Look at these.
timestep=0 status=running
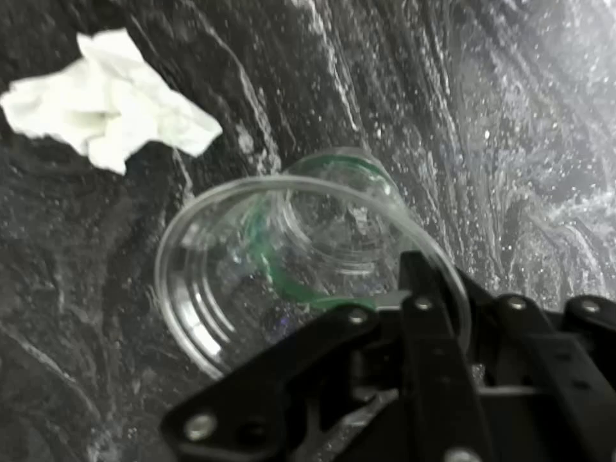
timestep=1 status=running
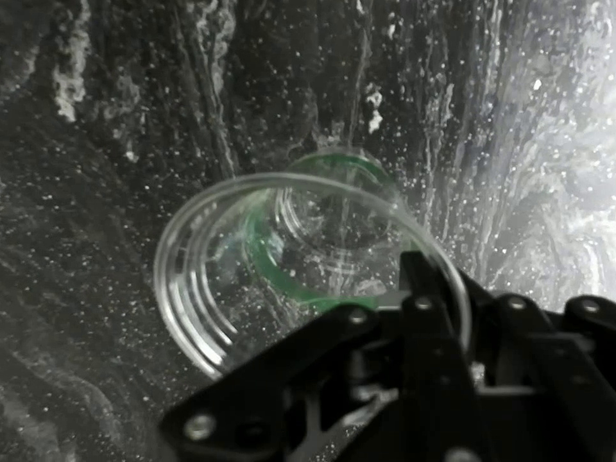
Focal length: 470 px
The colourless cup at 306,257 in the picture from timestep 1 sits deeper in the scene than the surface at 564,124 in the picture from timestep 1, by 4.9 cm.
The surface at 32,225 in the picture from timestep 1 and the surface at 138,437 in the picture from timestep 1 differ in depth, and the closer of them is the surface at 32,225 in the picture from timestep 1.
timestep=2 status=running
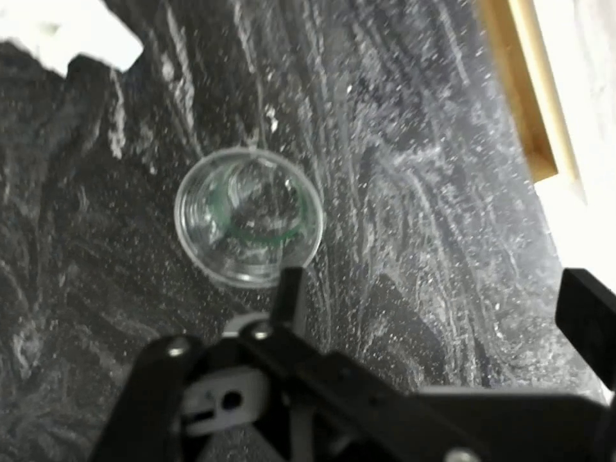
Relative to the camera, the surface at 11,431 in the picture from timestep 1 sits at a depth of 33.1 cm.
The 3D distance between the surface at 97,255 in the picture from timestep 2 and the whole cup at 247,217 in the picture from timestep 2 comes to 14.6 cm.
